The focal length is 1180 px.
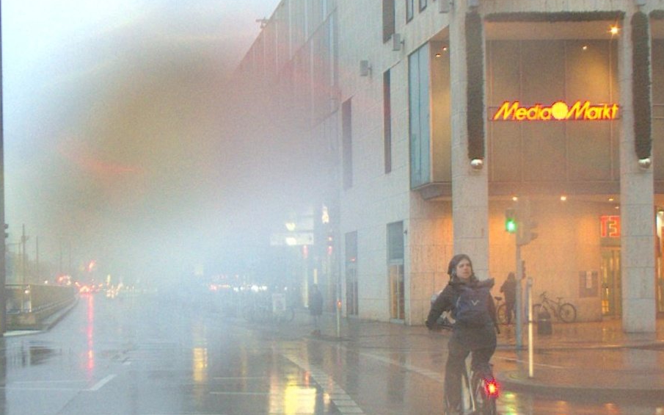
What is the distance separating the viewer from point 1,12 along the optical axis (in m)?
35.4

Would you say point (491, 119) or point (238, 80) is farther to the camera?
point (238, 80)

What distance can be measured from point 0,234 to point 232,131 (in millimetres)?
14129

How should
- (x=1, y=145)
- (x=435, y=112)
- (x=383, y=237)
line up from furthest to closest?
1. (x=383, y=237)
2. (x=435, y=112)
3. (x=1, y=145)

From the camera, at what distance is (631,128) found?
36948 mm

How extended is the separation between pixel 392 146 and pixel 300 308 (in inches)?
292

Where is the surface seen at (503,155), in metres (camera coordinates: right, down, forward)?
(5.66, -1.63, 40.21)

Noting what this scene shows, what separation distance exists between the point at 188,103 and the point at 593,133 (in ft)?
51.7

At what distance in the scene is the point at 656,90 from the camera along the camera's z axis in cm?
3717

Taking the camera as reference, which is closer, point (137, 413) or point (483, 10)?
point (137, 413)

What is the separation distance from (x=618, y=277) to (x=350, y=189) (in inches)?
420

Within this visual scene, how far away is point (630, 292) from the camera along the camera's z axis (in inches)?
1453

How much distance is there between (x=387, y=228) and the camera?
149ft

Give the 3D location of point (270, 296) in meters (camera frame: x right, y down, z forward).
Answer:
(-2.45, 3.37, 47.31)

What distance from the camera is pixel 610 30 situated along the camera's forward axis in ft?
130

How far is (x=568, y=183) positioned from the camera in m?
40.7

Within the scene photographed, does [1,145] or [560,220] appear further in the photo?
[560,220]

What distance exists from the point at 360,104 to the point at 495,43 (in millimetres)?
10413

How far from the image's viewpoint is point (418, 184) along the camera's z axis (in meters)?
42.0

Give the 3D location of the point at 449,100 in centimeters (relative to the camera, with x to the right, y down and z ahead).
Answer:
(385, -336, 4013)

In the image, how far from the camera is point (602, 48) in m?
40.8

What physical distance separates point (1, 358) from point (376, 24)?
798 inches

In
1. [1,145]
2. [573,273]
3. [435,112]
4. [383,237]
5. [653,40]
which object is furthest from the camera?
[383,237]
